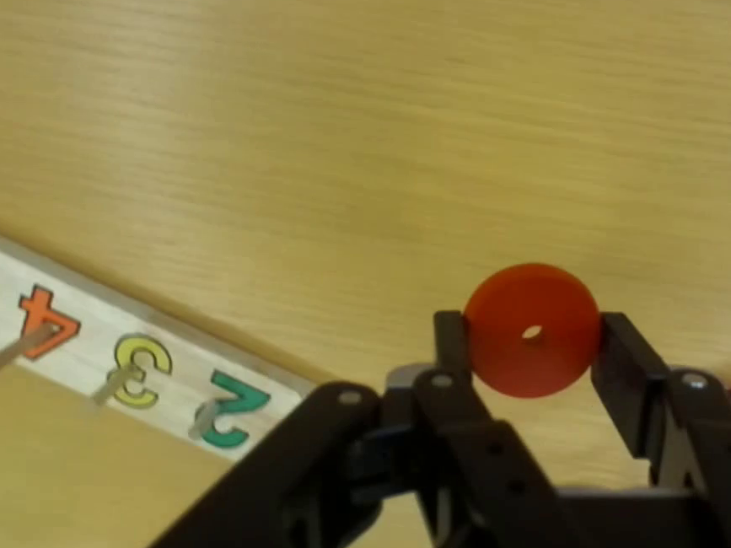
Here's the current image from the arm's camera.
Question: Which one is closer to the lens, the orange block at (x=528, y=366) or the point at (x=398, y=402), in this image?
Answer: The point at (x=398, y=402).

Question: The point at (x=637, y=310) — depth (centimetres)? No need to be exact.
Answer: 25cm.

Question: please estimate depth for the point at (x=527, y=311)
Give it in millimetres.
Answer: 159mm.

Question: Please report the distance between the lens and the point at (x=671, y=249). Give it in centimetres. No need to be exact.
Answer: 24cm.

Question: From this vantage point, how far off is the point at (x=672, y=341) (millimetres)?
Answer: 254mm.

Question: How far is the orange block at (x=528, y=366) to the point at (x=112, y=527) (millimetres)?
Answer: 292mm.

